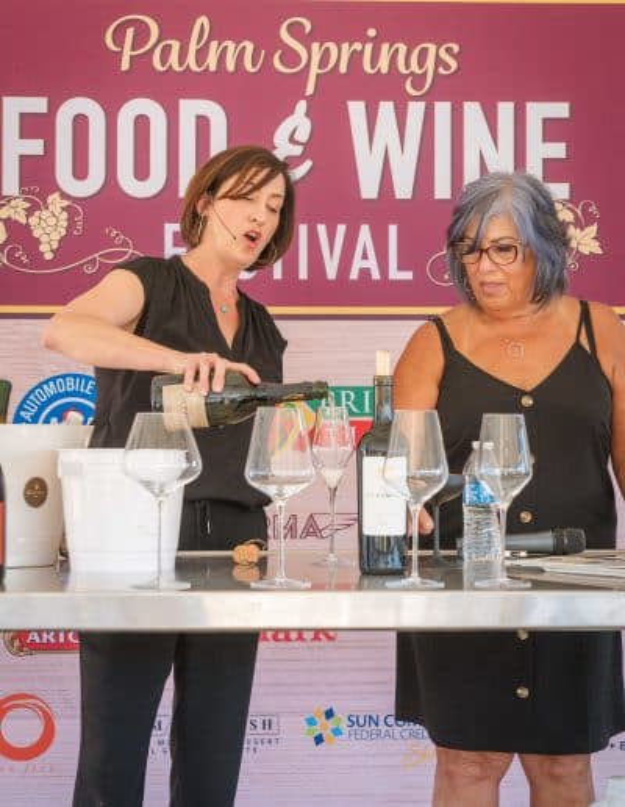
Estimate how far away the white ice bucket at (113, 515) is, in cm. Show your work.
Opposite edges: (120, 449), (120, 576)
Actual size ≈ 16.1 cm
Size in the image = 576 - 449 = 127 px
Focal length ≈ 2750 px
Distance = focal length · actual size / size in the image = 2750 · 16.1 / 127 = 348.6 cm
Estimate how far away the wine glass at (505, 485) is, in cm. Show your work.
Opposite edges: (504, 413), (504, 588)
Actual size ≈ 22.1 cm
Size in the image = 588 - 413 = 175 px
Distance = focal length · actual size / size in the image = 2750 · 22.1 / 175 = 347.3 cm
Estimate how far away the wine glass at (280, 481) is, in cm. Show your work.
Opposite edges: (280, 404), (280, 590)
Actual size ≈ 23.2 cm
Size in the image = 590 - 404 = 186 px
Distance = focal length · actual size / size in the image = 2750 · 23.2 / 186 = 343.0 cm
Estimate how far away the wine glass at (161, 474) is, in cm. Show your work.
Opposite edges: (162, 413), (162, 590)
Actual size ≈ 21.9 cm
Size in the image = 590 - 413 = 177 px
Distance = focal length · actual size / size in the image = 2750 · 21.9 / 177 = 340.3 cm
